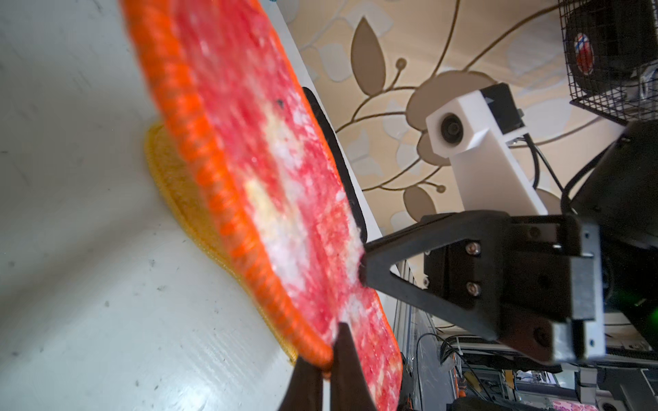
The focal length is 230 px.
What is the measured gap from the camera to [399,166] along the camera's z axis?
18.34 inches

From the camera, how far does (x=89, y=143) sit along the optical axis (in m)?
0.129

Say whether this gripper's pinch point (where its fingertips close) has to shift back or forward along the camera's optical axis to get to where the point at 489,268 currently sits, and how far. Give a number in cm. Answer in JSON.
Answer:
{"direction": "forward", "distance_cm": 2.8}

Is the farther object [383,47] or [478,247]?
[383,47]

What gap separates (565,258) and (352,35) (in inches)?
16.22

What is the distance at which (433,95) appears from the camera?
15.35 inches

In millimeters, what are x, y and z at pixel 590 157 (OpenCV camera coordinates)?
(412, -69, 359)

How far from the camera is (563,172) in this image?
1.245ft

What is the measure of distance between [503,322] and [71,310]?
0.710 ft

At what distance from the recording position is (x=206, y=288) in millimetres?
163

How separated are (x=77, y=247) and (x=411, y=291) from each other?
0.176m

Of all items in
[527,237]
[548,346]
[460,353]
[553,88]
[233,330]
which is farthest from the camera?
[460,353]

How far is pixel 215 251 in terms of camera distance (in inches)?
6.63

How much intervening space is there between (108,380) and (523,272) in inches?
8.56

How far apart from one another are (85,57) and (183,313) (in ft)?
0.514

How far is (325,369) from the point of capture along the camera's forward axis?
7.1 centimetres

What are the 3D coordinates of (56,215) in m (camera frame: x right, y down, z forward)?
(-0.134, 0.005, 0.112)

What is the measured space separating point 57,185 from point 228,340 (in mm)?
132

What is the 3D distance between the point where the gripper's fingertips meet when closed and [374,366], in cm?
5.1

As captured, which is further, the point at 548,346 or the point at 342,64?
the point at 342,64

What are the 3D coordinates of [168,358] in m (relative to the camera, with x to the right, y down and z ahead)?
(-0.095, 0.087, 0.137)

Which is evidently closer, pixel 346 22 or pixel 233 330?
pixel 233 330

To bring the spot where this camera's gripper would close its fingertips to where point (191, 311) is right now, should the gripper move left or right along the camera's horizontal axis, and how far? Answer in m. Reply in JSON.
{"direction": "left", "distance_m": 0.091}

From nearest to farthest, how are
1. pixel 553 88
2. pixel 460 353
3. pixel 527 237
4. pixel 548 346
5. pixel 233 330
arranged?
pixel 548 346 < pixel 527 237 < pixel 233 330 < pixel 553 88 < pixel 460 353

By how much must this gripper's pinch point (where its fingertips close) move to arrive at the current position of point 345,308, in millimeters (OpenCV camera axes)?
(8, -5, 12)

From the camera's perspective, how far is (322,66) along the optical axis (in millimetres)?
425

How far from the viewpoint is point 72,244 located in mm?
115
